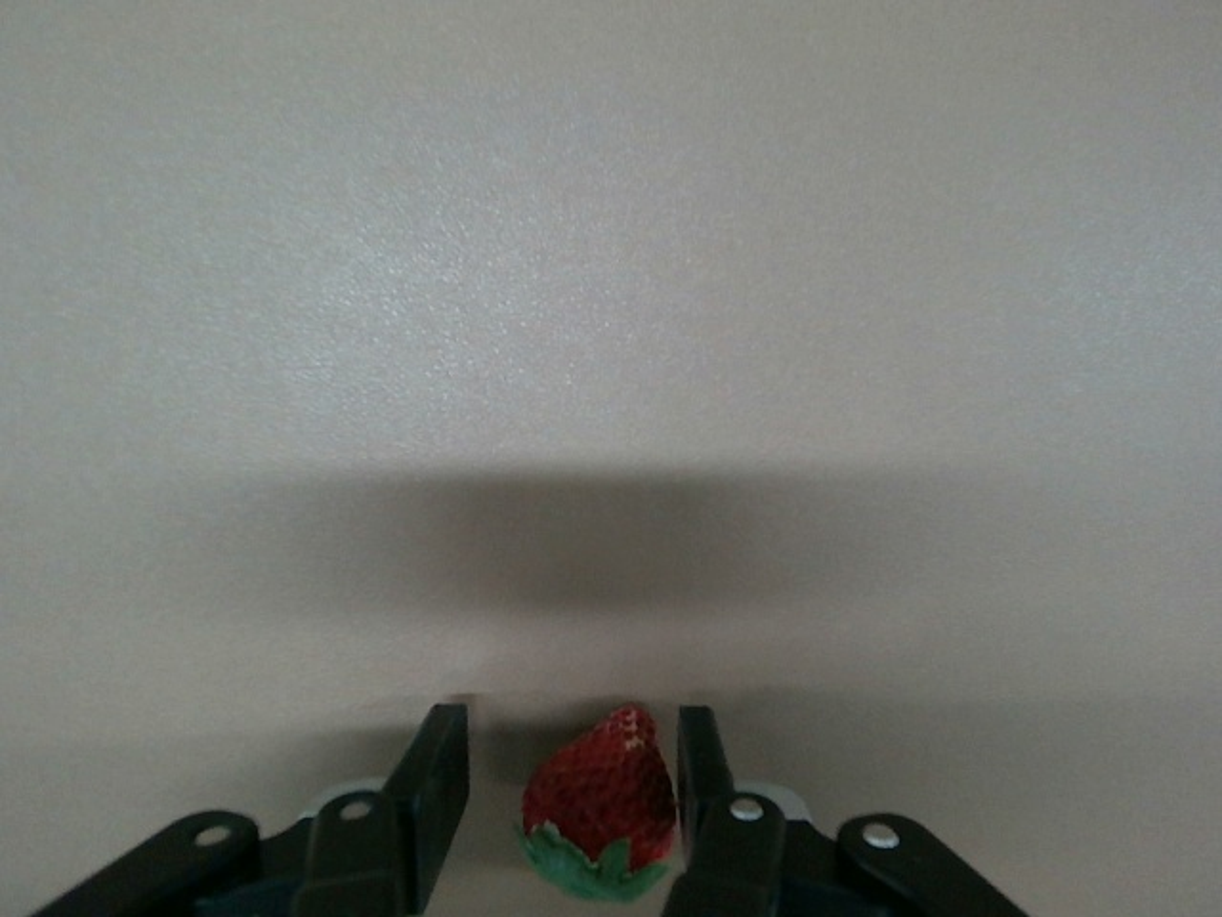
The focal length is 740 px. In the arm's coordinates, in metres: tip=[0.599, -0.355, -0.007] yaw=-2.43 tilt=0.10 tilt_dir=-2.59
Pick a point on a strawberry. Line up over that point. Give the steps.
Strawberry: pixel (596, 835)
Going straight down, the gripper lands at: (570, 746)
Error right in the image ≈ 0.003 m
Error up in the image ≈ -0.004 m
Image right, in the arm's axes = (cos(yaw), sin(yaw)) = (cos(-2.43), sin(-2.43)) = (-0.757, -0.653)
Image up, in the arm's axes = (-sin(yaw), cos(yaw)) = (0.653, -0.757)
Move = error right × image right + error up × image up = 0.003 × (-0.757, -0.653) + (-0.004) × (0.653, -0.757) = (-0.005, 0.001) m
Target = tip + move = (0.599, -0.355) + (-0.005, 0.001) = (0.594, -0.354) m
Length of the move = √((-0.005)² + 0.001²) = 0.005 m
Lined up before the move (within 0.02 m)? 0.005 < 0.02, so yes
